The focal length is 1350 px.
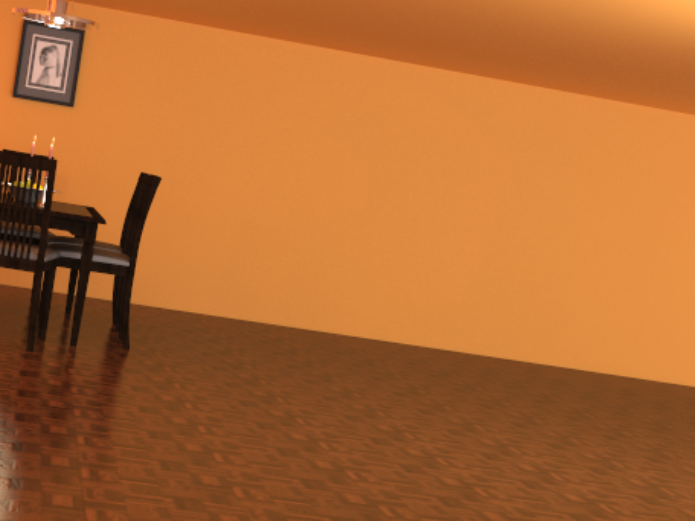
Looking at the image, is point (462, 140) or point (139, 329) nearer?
point (139, 329)

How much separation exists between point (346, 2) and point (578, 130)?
2870mm

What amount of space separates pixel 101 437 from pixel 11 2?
4.45m

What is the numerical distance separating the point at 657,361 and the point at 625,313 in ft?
1.29

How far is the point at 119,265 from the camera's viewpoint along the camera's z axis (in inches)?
239

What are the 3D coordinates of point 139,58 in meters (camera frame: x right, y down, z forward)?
(-1.24, -1.20, 8.00)

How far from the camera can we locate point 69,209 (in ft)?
20.5

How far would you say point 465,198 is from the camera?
8522mm

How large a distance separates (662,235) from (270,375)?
3.70 m

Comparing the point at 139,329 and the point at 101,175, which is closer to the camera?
the point at 139,329

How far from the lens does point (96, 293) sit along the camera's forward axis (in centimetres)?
805

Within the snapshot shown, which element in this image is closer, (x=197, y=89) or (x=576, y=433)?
(x=576, y=433)

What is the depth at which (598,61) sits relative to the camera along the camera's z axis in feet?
22.7

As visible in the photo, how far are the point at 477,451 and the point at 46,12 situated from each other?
304 cm

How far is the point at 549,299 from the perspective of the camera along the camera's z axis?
870 cm

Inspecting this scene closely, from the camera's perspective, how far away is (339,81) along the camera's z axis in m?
8.28

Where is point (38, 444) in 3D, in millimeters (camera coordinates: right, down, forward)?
(-884, 527, 3808)

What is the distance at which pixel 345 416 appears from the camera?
5.27 metres

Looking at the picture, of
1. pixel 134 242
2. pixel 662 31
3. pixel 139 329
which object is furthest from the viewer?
pixel 139 329

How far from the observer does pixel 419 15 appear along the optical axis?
6275 millimetres

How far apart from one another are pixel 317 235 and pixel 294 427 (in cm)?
358

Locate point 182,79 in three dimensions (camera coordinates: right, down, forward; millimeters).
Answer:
(-991, -1081, 8063)

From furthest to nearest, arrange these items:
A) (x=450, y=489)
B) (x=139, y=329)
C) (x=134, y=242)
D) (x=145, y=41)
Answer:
(x=145, y=41), (x=139, y=329), (x=134, y=242), (x=450, y=489)
